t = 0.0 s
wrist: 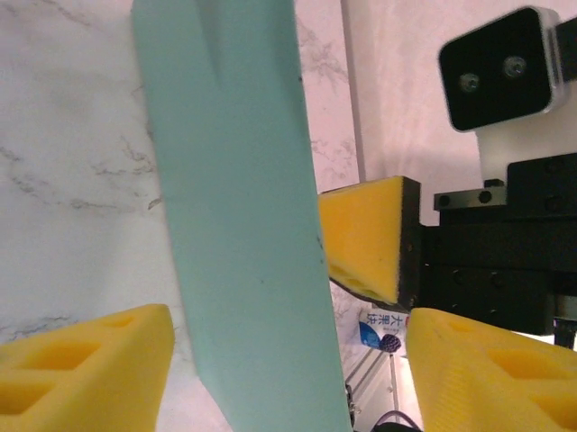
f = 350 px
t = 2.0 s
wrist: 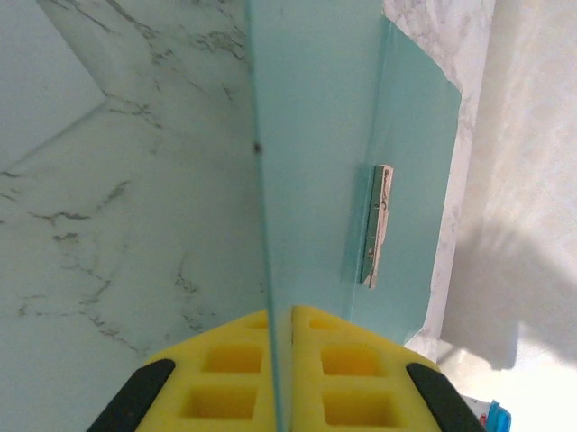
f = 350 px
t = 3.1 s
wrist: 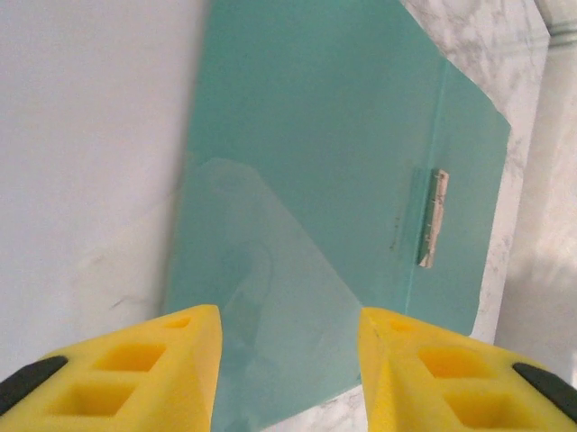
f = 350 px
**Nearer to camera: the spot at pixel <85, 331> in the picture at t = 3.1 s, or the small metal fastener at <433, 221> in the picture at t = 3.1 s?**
The spot at pixel <85, 331> in the picture at t = 3.1 s is the nearer one.

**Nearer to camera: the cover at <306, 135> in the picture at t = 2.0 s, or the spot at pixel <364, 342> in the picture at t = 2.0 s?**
Going with the spot at pixel <364, 342> in the picture at t = 2.0 s.

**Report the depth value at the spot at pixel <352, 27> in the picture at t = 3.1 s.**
It's roughly 0.243 metres from the lens.

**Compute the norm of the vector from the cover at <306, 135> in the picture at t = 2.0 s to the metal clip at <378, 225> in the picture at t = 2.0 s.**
About 0.110 metres apart.

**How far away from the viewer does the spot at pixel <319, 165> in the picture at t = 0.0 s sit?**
0.506 metres, roughly.

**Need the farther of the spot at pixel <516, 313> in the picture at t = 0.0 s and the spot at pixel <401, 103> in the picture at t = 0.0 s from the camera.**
That's the spot at pixel <401, 103> in the picture at t = 0.0 s.

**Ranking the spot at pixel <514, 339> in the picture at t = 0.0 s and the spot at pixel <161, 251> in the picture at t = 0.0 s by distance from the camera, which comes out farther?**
The farther one is the spot at pixel <161, 251> in the picture at t = 0.0 s.

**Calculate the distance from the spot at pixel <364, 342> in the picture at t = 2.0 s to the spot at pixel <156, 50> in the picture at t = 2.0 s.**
Somewhere around 0.117 metres.

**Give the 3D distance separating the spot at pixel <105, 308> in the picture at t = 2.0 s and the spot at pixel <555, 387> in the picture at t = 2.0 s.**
About 0.685 metres.

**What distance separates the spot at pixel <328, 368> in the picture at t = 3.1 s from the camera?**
About 0.275 metres.

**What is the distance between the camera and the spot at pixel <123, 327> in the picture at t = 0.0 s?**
It's about 0.077 metres away.

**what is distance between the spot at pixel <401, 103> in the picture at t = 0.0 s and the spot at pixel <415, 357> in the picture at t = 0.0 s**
Approximately 0.612 metres.

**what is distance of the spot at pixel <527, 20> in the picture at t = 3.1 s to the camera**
Estimated at 0.493 metres.

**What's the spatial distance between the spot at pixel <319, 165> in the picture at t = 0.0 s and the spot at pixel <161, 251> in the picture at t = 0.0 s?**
Roughly 0.285 metres in a straight line.

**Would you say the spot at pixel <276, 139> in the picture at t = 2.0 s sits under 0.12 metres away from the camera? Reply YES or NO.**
NO

